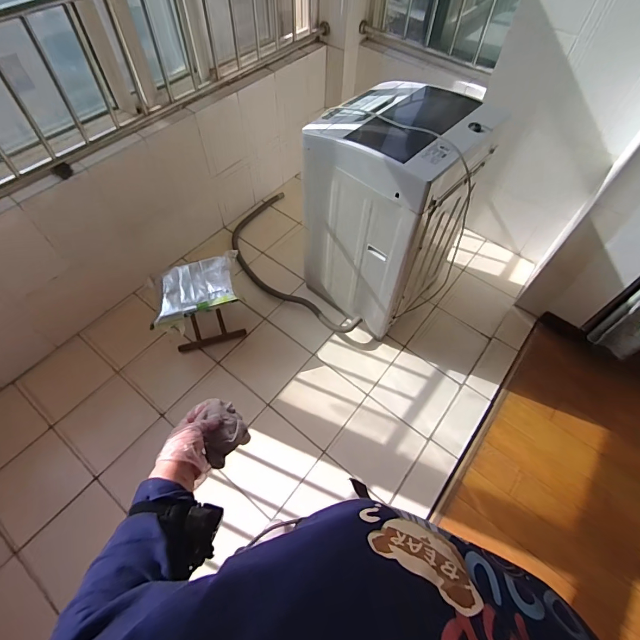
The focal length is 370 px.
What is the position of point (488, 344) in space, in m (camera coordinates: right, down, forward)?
(0.798, 0.113, 1.756)

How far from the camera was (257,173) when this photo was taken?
2107mm

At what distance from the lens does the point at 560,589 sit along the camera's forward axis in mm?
1201

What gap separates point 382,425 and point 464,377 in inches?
17.18

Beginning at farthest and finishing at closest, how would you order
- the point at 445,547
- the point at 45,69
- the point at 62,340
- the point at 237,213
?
the point at 237,213
the point at 62,340
the point at 45,69
the point at 445,547

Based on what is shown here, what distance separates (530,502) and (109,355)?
1790 mm

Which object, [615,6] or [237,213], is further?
[237,213]

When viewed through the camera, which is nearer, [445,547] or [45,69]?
[445,547]

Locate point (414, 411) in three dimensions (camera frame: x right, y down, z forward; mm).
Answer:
(399, 383, 1583)

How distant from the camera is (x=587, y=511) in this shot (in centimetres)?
131.1

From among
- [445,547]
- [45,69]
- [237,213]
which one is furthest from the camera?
[237,213]

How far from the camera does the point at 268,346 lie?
173.1 centimetres

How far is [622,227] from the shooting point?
1.330 meters

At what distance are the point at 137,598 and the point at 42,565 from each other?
1345 millimetres

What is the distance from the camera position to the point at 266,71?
1792 mm

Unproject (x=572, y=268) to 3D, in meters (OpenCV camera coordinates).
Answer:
(1.084, -0.223, 1.581)

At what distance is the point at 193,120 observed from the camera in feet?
5.360

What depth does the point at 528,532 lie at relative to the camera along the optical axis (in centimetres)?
127.5

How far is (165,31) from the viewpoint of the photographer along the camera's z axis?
4.471ft

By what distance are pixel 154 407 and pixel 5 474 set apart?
21.98 inches

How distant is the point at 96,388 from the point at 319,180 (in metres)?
1.262

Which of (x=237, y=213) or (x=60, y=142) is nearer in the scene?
(x=60, y=142)

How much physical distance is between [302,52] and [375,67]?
417 millimetres
